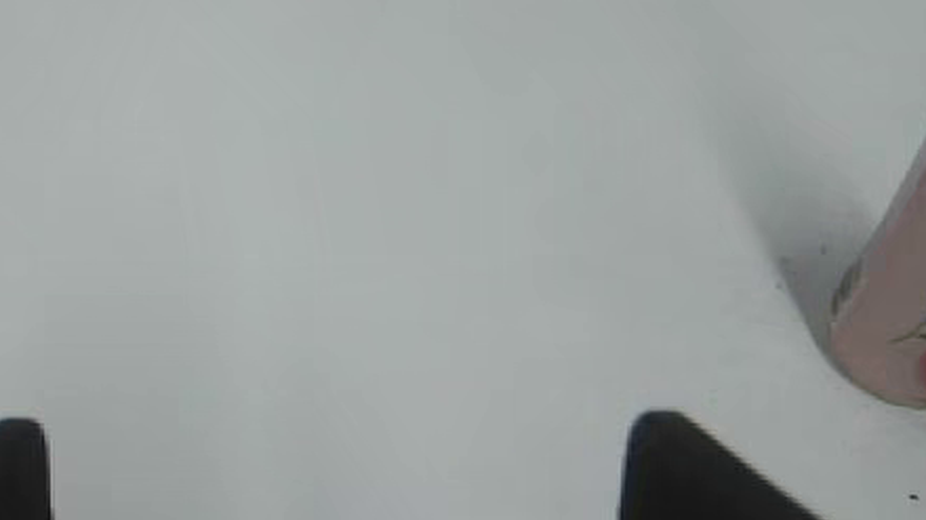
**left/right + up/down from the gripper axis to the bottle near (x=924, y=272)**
right: 21.1 cm, then down: 8.5 cm

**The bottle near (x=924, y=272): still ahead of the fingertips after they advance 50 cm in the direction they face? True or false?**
false

